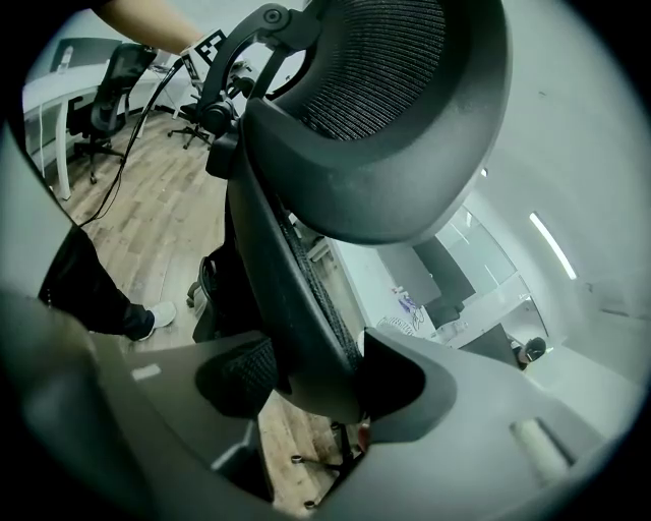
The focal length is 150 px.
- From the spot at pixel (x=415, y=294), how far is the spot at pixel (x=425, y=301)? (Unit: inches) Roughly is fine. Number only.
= 3
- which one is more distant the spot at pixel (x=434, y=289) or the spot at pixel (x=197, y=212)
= spot at pixel (x=197, y=212)
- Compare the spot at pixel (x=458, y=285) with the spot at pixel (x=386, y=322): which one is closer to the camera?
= spot at pixel (x=386, y=322)
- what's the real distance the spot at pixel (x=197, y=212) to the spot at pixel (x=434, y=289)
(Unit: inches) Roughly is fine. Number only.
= 77
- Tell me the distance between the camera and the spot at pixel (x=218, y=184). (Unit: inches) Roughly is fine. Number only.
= 58
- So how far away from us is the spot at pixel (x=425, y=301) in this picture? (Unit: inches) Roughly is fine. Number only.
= 36
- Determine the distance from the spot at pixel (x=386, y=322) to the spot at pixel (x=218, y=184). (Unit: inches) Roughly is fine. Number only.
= 80
